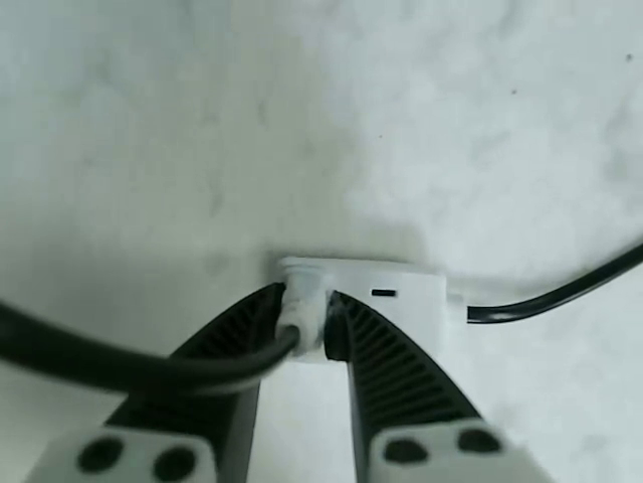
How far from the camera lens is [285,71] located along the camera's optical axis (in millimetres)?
124

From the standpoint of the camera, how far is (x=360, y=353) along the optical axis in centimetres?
10.6

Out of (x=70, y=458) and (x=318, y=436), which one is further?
(x=318, y=436)

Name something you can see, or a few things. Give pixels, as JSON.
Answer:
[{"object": "white socket block", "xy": [397, 296]}, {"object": "small white plug", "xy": [302, 307]}, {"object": "thick black cable", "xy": [101, 365]}, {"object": "thin black lead", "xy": [553, 294]}]

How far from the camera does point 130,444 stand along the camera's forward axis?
0.243 feet

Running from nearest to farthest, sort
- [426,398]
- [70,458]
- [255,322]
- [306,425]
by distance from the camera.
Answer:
1. [70,458]
2. [426,398]
3. [255,322]
4. [306,425]

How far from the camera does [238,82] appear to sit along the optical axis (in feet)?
0.413

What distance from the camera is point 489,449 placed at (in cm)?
7.7

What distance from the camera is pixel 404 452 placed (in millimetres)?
76

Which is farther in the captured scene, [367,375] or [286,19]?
[286,19]

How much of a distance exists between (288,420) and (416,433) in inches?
3.21

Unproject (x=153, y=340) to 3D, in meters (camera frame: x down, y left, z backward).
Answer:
(0.035, 0.053, -0.150)

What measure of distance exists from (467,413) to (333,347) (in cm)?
4.5

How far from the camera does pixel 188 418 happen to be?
8.4cm

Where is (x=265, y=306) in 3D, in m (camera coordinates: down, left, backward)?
(0.019, 0.014, -0.123)

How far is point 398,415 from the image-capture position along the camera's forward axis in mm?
88

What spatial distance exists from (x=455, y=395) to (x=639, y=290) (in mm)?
87
